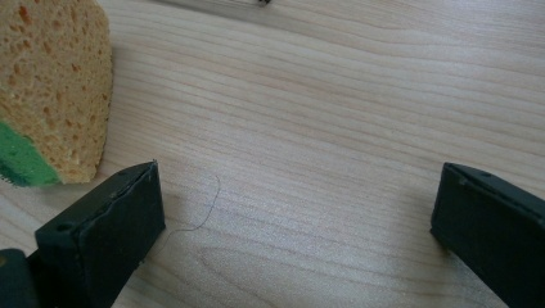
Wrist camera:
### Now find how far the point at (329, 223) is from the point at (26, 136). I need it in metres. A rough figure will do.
0.10 m.

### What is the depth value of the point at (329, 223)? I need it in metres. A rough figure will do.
0.10 m.

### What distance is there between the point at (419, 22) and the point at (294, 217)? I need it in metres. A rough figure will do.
0.12 m.

